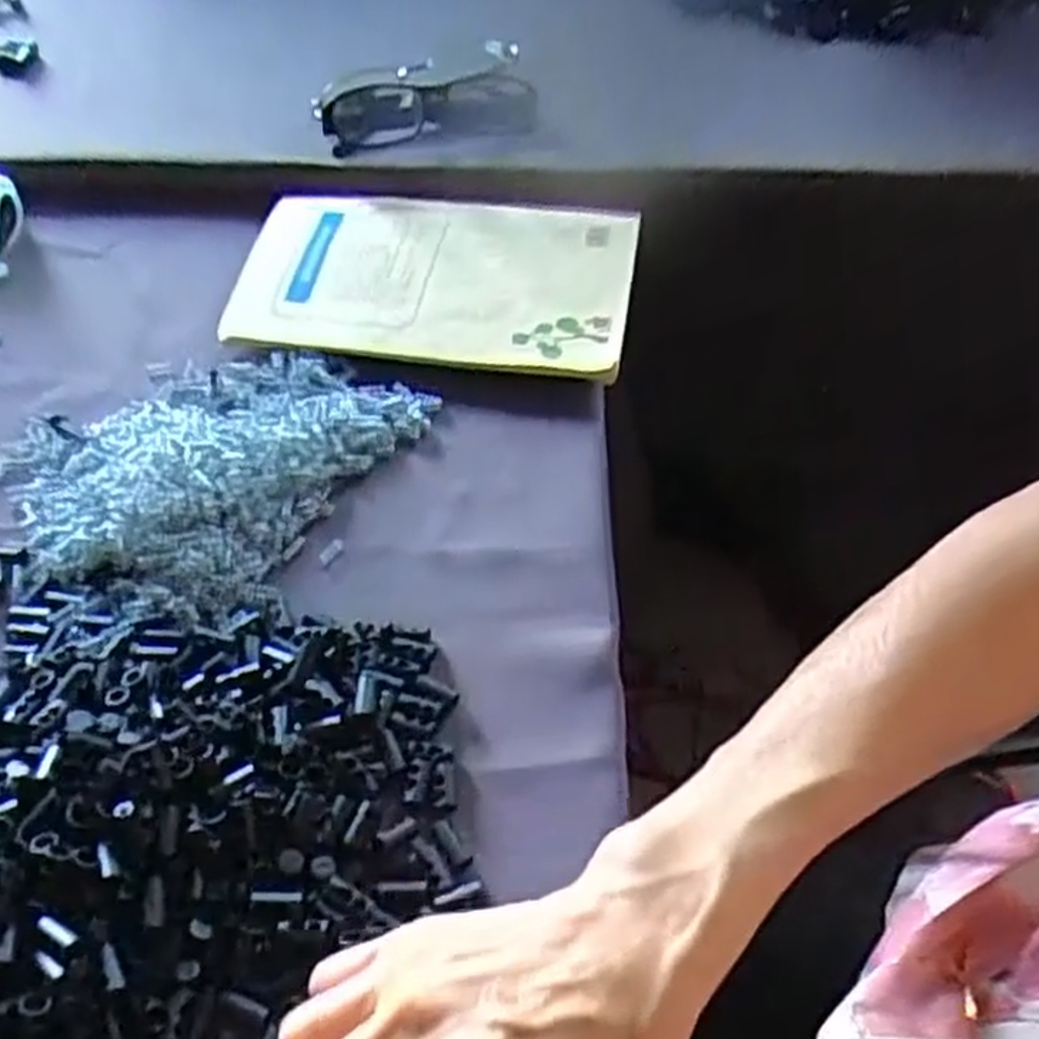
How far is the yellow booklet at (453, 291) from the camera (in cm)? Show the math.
Endpoints: (245, 260), (628, 298)
Actual size: about 20.5 cm
Apparent size = sqrt((628 - 245)^2 + (298 - 260)^2) = 385 px
Focal length: about 1010 px
Distance = focal length * actual size / apparent size = 1010 * 20.5 / 385 = 53.8 cm
